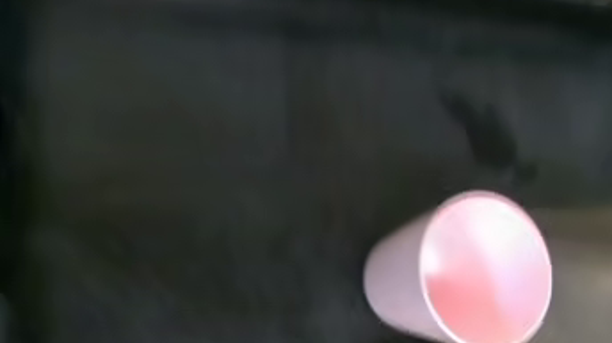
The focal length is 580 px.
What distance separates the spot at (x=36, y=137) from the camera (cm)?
Approximately 30.5 centimeters.
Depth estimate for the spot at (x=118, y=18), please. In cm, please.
Around 34.0 centimeters.
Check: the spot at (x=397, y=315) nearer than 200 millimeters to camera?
No
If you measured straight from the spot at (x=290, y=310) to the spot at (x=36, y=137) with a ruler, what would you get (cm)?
That's roughly 17.0 centimeters.
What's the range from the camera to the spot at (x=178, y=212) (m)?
The spot at (x=178, y=212) sits about 0.324 meters away.
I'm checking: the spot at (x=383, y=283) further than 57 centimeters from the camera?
No
